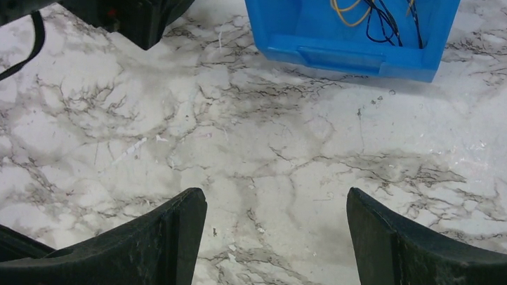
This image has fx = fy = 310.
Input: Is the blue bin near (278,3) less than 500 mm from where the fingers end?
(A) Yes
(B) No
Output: A
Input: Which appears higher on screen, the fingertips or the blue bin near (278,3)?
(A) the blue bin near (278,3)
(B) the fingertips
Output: A
